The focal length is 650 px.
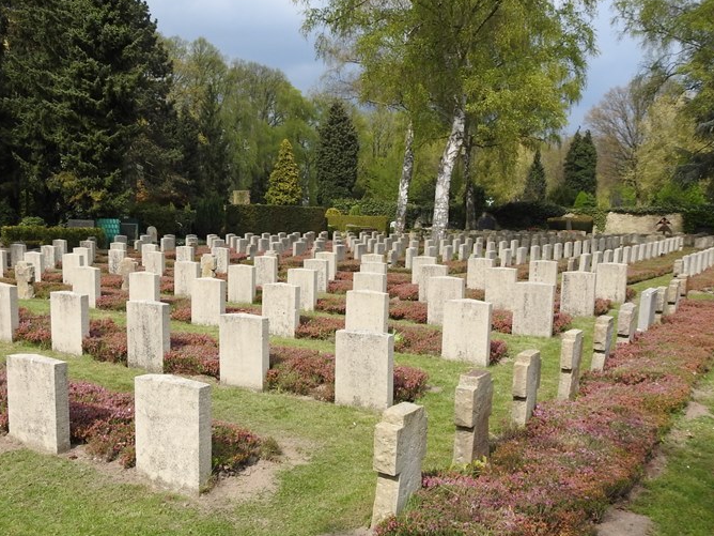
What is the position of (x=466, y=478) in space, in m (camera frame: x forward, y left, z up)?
(4.78, -0.79, -1.54)

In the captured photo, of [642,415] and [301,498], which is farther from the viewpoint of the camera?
[642,415]

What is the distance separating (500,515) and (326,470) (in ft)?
5.88

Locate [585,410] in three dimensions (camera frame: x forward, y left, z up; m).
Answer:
(6.35, -2.16, -1.36)

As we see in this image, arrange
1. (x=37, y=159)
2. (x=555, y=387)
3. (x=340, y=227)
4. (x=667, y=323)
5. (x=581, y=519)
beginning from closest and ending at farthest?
1. (x=581, y=519)
2. (x=555, y=387)
3. (x=667, y=323)
4. (x=37, y=159)
5. (x=340, y=227)

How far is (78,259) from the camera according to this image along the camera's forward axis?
16.0m

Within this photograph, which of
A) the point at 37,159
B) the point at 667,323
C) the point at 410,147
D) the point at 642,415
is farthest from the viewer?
the point at 410,147

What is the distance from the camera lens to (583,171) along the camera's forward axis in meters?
74.8

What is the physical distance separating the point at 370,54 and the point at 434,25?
11.2ft

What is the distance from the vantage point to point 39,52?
32679mm

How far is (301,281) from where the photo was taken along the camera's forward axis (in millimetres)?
13283

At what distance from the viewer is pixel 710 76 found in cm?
3162

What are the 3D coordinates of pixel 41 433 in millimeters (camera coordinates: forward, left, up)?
(5728, 2915, -1529)

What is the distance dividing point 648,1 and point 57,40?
29961 millimetres

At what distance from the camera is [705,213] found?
5009 centimetres

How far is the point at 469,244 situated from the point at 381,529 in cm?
2233

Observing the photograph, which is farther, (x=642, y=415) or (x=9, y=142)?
(x=9, y=142)

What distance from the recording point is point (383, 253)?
2332 centimetres

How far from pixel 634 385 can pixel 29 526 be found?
244 inches

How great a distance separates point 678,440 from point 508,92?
2128 cm

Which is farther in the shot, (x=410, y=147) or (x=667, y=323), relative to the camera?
(x=410, y=147)

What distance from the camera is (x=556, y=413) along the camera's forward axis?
246 inches

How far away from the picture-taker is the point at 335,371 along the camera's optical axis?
25.1 feet
